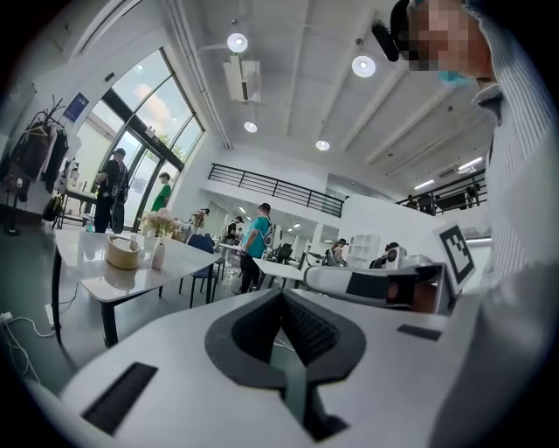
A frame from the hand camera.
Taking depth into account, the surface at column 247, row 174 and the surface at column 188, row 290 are 5.19 m apart.
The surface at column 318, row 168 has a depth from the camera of 5.91 m.
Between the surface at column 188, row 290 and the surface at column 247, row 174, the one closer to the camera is the surface at column 188, row 290.
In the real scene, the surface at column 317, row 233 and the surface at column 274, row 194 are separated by 2.46 m, point to point.
